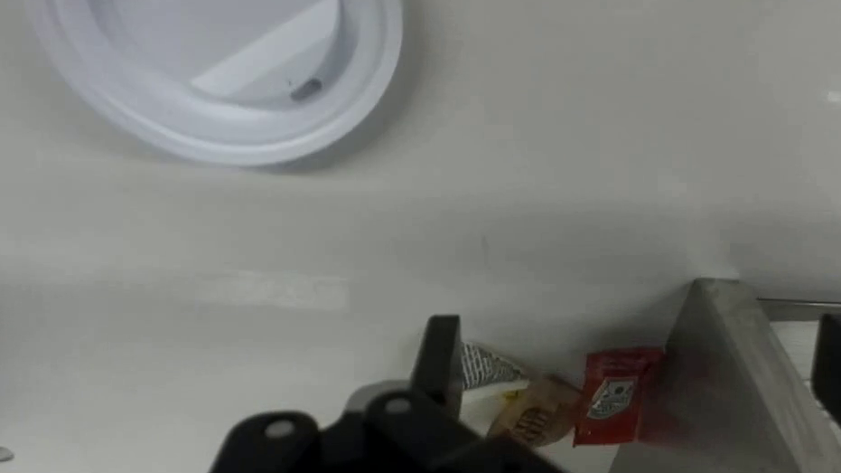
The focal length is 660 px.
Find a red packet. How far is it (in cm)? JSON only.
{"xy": [619, 368], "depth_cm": 32.0}
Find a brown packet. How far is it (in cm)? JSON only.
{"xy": [535, 420], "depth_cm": 34.0}
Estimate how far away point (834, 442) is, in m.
0.215
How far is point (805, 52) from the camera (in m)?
0.230
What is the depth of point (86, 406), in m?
0.306
